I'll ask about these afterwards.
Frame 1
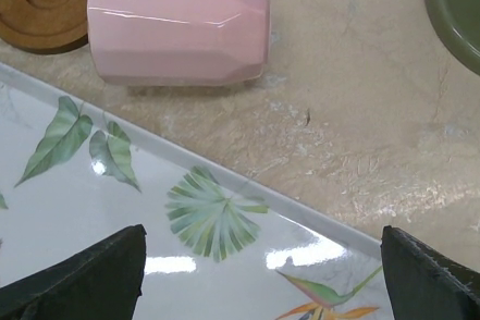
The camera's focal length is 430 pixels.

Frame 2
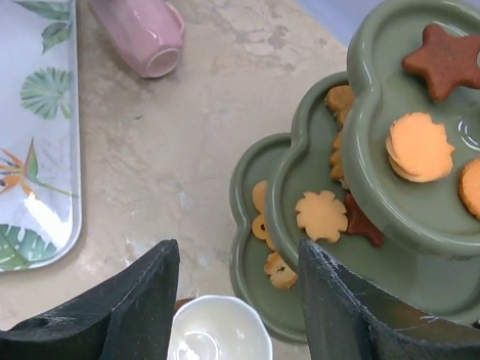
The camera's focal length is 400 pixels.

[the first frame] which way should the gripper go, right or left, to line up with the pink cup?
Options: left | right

left

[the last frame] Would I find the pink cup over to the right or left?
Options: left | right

left

